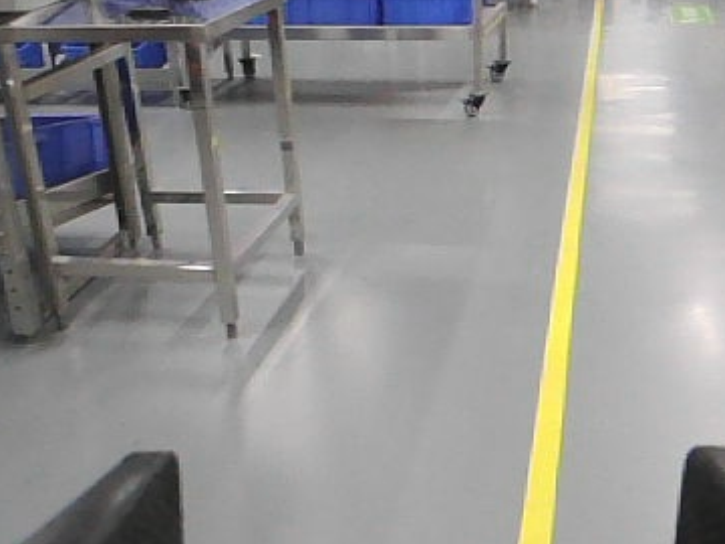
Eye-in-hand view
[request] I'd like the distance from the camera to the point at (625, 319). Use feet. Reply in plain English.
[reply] It's about 8.2 ft away.
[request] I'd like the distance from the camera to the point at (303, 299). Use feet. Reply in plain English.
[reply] It's about 9.0 ft away.
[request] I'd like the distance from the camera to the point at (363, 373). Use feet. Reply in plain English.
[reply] It's about 7.7 ft away.
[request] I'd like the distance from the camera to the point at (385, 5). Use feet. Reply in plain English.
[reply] It's about 14.9 ft away.
